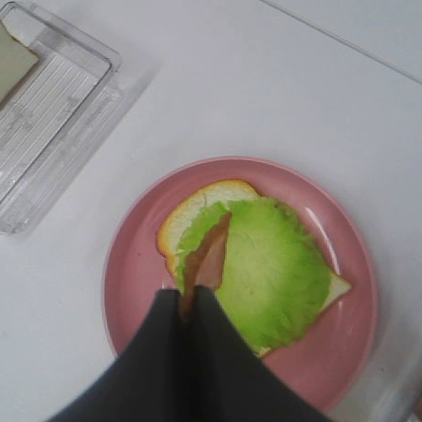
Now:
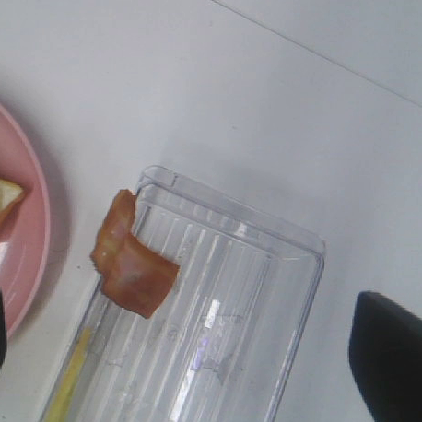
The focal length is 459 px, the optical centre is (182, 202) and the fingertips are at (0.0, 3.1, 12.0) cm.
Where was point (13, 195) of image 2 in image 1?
[342, 288]
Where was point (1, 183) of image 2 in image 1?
[335, 276]
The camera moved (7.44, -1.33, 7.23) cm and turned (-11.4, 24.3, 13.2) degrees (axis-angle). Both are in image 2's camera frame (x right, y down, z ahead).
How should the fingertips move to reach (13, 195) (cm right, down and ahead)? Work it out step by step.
Match in image 1: (342, 288)
Lens distortion: small
With the camera's turn undone = (342, 288) rotated by (11.4, -24.3, -13.2) degrees = (146, 179)
Shift in x = 146 - 13 = 133 px
Pixels from centre = 146 - 182 = -36 px
Depth = (focal length · move right - pixels from centre · move ahead) / shift = (459 · 7.44 - (-36) · 7.23) / 133 = (3414.96 - (-260.28)) / 133 = 3675.24 / 133 = 27.6 cm
Right of the camera = (x - centre x) · depth / focal length = (13 - 182) · 27.6 / 459 = -10.2 cm
Down from the camera = (y - centre y) · depth / focal length = (195 - 202) · 27.6 / 459 = -0.4 cm
From the fingertips = (right, down, depth) - fingertips = (-10.2, -0.4, 27.6) - (0.0, 3.1, 12.0) = (-10.2, -3.5, 15.6) cm
If I closed now, would that point be between the fingertips? no
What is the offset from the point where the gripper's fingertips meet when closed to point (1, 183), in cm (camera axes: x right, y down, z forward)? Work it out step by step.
Match in image 1: (335, 276)
Lens distortion: small
With the camera's turn undone = (335, 276) rotated by (11.4, -24.3, -13.2) degrees = (137, 169)
Shift in x = 137 - 1 = 136 px
Pixels from centre = 137 - 182 = -45 px
Depth = (focal length · move right - pixels from centre · move ahead) / shift = (459 · 7.44 - (-45) · 7.23) / 136 = (3414.96 - (-325.35)) / 136 = 3740.31 / 136 = 27.5 cm
Right of the camera = (x - centre x) · depth / focal length = (1 - 182) · 27.5 / 459 = -10.8 cm
Down from the camera = (y - centre y) · depth / focal length = (183 - 202) · 27.5 / 459 = -1.1 cm
From the fingertips = (right, down, depth) - fingertips = (-10.8, -1.1, 27.5) - (0.0, 3.1, 12.0) = (-10.8, -4.2, 15.5) cm
If I closed now, would that point be between the fingertips? no
